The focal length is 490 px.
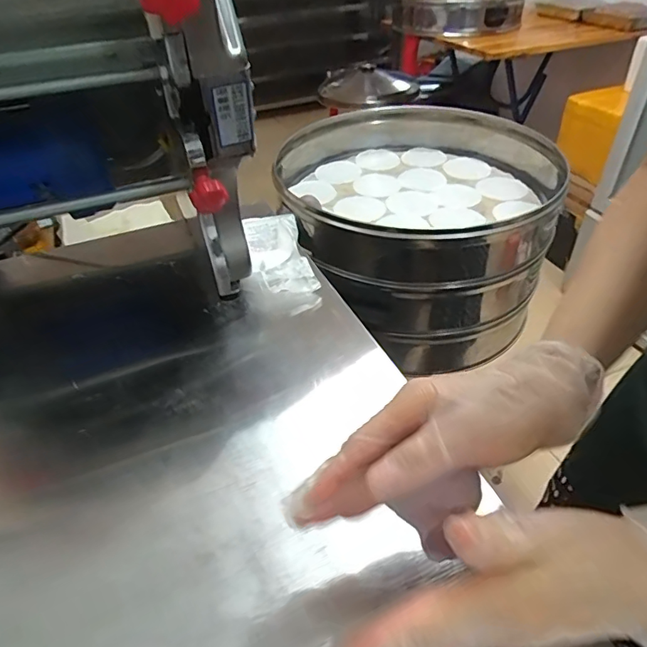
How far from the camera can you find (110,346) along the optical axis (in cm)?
71.1

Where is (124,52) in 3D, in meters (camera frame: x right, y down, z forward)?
(-0.164, -0.223, 0.402)

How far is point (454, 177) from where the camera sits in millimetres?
995

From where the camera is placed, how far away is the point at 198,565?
13.24 inches

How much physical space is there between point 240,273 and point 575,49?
6.405ft

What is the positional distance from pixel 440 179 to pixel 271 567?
0.845m

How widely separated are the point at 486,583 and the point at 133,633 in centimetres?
22.5

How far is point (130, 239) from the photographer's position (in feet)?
2.302

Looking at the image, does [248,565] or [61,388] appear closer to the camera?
[248,565]

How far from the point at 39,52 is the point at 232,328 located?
0.305 metres

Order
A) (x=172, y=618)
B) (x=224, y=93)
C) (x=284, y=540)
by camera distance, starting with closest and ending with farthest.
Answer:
(x=172, y=618) → (x=284, y=540) → (x=224, y=93)

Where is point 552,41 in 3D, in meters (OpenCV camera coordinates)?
(0.855, -1.054, 1.821)

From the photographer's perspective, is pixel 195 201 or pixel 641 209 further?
pixel 195 201

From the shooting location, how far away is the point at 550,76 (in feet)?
6.386

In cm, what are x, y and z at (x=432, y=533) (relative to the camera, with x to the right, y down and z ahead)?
(5.6, 10.8, 25.1)

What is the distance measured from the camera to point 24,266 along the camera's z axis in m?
0.669

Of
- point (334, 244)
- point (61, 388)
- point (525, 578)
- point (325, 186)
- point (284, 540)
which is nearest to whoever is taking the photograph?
point (525, 578)

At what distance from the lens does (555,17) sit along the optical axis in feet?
6.236

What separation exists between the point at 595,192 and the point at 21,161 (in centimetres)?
154.9

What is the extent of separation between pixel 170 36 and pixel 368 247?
508 mm

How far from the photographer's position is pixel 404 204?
923mm

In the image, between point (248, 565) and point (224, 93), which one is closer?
point (248, 565)

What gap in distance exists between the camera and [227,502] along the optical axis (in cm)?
37.1
